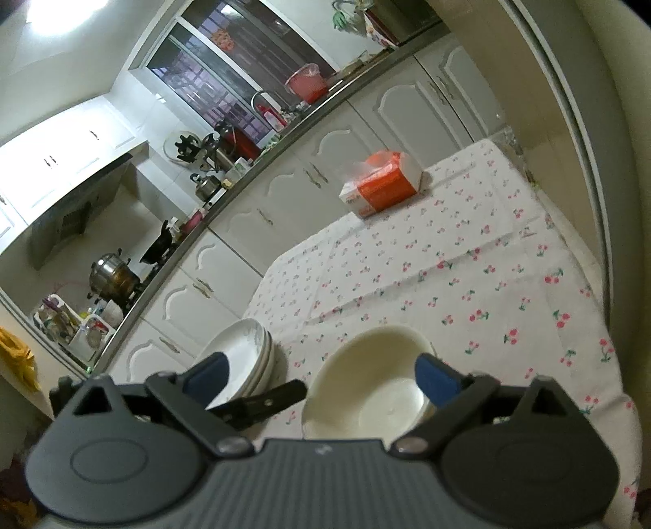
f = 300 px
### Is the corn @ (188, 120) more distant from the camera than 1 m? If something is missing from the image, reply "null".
null

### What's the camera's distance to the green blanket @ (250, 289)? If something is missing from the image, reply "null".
null

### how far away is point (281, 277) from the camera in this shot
About 0.59 m

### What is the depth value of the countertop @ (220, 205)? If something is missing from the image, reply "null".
About 1.62 m

